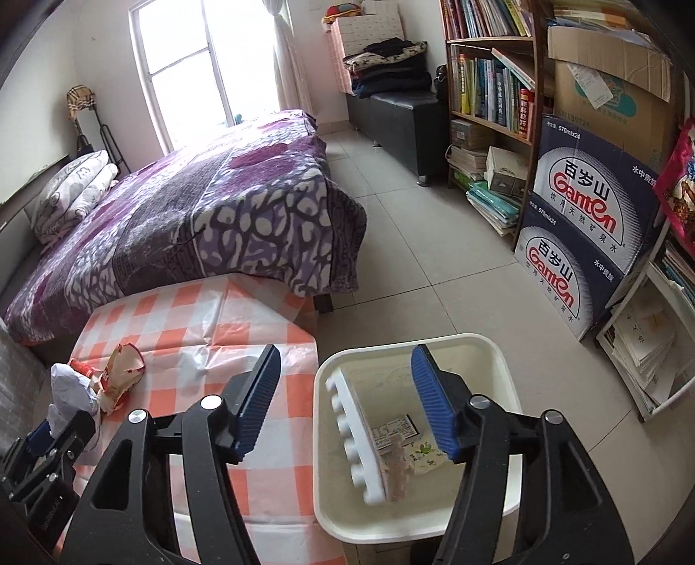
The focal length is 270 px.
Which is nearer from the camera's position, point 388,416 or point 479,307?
point 388,416

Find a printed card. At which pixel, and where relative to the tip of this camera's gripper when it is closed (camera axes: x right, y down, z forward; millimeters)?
(398, 430), offset (92, 234, 307)

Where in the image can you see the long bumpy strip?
(354, 435)

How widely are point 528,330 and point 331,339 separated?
0.507 m

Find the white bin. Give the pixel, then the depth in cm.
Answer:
[500,361], 26.8 cm

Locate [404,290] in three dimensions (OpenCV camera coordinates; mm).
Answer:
(156, 16, 722)

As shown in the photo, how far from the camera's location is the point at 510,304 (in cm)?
62.5

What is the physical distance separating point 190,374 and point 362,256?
63.9cm

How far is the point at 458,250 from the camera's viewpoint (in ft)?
2.642

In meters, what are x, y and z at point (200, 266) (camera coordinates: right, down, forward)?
(-0.298, -0.035, 0.485)

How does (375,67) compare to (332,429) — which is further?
(375,67)

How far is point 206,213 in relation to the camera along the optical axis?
46.8 cm

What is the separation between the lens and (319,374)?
29.5 cm

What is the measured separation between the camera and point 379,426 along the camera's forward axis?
448mm

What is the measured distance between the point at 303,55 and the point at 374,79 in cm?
92.2

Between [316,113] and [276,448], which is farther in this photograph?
[316,113]

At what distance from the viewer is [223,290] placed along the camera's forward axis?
0.437 metres

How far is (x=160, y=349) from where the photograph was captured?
339mm

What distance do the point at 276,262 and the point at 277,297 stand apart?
0.077 metres

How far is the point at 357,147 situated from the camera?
1703 mm
